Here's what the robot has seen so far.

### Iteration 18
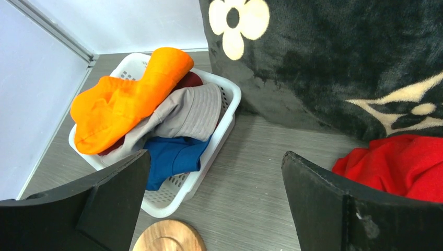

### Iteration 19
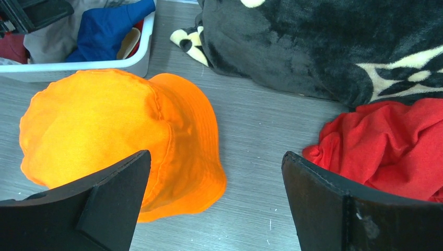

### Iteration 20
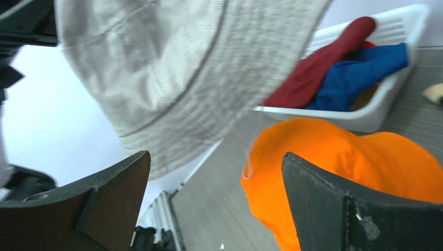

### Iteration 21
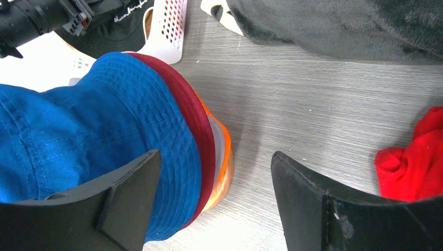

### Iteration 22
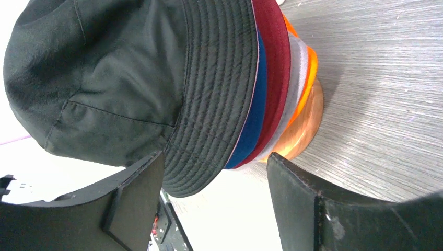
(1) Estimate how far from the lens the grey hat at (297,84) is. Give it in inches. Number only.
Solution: 8.2
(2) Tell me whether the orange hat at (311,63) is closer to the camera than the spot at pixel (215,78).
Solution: No
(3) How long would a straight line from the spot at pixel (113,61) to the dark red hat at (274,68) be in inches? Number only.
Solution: 5.3
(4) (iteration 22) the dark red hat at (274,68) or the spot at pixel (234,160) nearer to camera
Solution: dark red hat at (274,68)
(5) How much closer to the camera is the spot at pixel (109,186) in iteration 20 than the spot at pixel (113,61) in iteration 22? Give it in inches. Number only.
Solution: 3.2
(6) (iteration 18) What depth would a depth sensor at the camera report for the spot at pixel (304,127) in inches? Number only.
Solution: 15.7
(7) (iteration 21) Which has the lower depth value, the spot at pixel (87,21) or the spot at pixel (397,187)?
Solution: spot at pixel (397,187)
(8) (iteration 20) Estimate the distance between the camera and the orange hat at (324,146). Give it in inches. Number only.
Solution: 8.6
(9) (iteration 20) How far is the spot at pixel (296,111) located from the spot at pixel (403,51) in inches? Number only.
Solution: 7.5
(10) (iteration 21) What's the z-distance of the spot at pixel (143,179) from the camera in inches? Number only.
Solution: 4.6
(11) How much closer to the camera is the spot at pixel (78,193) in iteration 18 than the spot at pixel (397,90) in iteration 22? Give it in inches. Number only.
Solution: 5.6
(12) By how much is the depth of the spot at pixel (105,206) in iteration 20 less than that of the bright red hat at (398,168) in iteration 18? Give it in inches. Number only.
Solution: 5.9
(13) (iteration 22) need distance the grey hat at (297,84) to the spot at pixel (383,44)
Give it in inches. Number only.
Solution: 4.7
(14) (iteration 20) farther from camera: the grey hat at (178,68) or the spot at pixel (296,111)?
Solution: spot at pixel (296,111)
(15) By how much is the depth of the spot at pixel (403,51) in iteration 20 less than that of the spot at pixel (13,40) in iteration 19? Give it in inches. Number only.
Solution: 2.0
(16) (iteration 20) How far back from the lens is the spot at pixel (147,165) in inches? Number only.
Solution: 5.7
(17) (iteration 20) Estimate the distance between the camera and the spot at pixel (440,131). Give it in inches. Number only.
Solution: 14.0
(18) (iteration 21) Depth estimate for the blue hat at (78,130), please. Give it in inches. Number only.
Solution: 6.4
